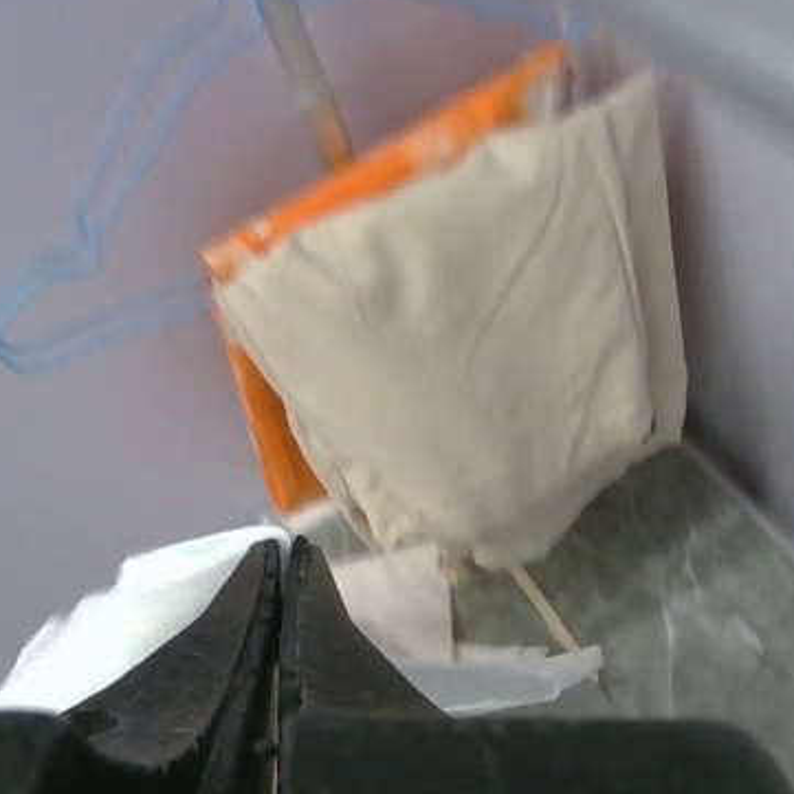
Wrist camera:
A string stretched from the orange cloth @ (487, 108) to the white cloth @ (462, 339) would measure one hundred forty millimetres.
The estimated width of the white cloth @ (462, 339) is two hundred fifty-five millimetres.
